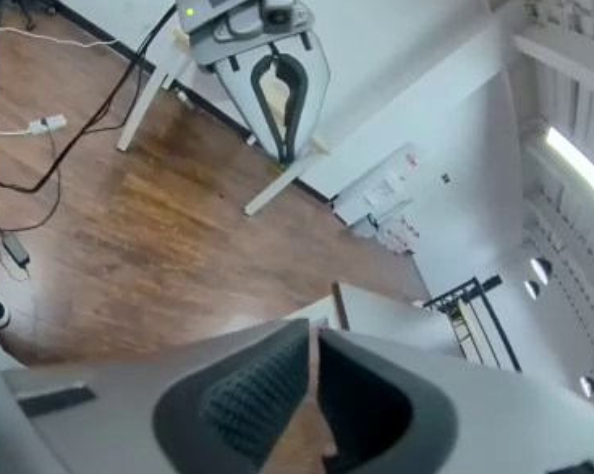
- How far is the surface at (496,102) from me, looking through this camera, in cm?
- Depth: 203.1 cm.
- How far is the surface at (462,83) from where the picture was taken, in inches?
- Maybe 64.7 in.
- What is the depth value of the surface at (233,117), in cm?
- About 195.0 cm from the camera.
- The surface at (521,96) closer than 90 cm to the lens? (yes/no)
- no
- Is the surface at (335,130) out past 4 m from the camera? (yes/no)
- no
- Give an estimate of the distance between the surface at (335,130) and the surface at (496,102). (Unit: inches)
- roughly 80.0 in
